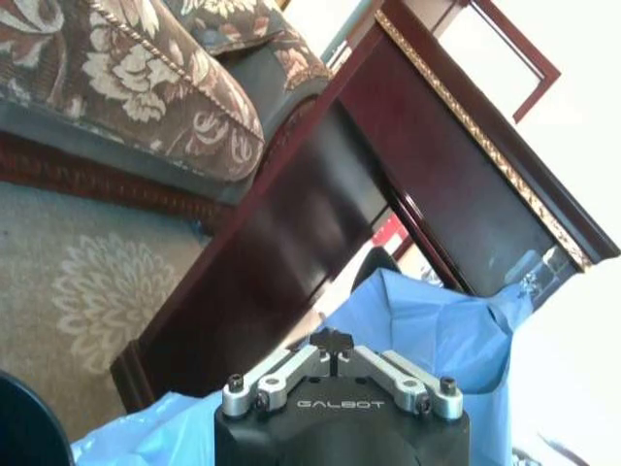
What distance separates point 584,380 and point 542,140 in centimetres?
134.9

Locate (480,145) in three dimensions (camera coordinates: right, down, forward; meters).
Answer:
(0.273, -0.112, 0.520)

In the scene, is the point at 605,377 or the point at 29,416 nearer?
the point at 29,416

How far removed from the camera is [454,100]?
1.758 feet

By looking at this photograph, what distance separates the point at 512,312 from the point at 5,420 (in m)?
0.633

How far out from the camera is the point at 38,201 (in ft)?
2.502

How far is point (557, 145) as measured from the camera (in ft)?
7.994

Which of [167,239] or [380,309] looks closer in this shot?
[380,309]

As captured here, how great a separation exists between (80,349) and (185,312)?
0.746 ft

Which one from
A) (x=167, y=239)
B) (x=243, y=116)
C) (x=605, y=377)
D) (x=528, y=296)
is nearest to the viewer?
(x=528, y=296)

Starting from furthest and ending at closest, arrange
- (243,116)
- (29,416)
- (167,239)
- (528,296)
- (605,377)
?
(605,377) → (167,239) → (243,116) → (528,296) → (29,416)

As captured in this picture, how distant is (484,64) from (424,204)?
2649 mm

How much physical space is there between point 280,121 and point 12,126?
0.773 metres

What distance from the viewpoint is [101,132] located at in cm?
62.5

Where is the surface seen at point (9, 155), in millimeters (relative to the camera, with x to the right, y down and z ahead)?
(-600, -117, 615)

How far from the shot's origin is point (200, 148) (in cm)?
85.9

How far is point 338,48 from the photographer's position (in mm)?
2333

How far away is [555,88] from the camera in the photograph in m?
2.447

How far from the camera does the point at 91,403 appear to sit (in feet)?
2.016

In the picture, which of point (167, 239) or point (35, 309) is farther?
point (167, 239)

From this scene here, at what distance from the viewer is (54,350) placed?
2.013ft

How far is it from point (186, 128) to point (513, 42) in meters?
2.797

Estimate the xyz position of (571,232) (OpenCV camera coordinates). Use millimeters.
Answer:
(375, -3, 460)
